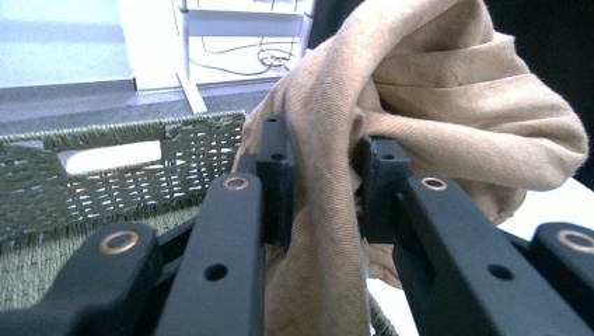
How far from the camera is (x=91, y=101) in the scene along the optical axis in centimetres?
146.4

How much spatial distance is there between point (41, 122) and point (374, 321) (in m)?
1.64

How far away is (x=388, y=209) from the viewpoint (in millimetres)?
91

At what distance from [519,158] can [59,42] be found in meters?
1.70

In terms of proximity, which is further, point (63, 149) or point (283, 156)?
point (63, 149)

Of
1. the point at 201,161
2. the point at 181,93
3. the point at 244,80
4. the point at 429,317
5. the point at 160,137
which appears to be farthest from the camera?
the point at 244,80

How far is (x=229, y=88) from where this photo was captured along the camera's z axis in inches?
72.67

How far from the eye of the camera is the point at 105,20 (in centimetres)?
131.0

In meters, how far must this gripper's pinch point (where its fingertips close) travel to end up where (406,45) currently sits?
0.06

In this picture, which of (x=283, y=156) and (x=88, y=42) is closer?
(x=283, y=156)

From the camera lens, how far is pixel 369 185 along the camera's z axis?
3.56 inches

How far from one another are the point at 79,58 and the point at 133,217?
142.3 cm

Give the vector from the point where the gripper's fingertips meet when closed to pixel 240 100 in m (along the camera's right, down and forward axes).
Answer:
(-0.336, -0.392, 1.666)

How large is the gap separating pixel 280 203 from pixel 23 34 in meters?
1.68

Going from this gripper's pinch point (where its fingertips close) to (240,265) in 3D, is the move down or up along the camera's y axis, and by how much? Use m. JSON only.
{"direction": "down", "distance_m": 0.022}

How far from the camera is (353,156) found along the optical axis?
0.10 m

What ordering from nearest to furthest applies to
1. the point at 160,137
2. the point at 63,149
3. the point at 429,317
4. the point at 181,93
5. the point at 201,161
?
the point at 429,317 < the point at 63,149 < the point at 160,137 < the point at 201,161 < the point at 181,93

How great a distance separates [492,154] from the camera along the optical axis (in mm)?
98

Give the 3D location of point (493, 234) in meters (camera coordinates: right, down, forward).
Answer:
(0.041, 0.014, 0.063)

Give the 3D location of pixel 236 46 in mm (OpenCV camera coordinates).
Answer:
(-446, -887, 2218)

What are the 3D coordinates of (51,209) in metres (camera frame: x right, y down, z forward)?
(-0.232, 0.039, 0.285)

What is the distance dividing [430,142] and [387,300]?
27.2cm

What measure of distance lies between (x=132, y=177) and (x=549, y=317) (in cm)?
32.8

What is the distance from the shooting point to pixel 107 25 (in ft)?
4.36

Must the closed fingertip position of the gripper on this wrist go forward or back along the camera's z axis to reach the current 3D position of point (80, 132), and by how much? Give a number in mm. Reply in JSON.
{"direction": "forward", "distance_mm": 140}

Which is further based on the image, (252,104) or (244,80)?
(244,80)

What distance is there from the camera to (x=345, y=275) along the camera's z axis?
0.08 m
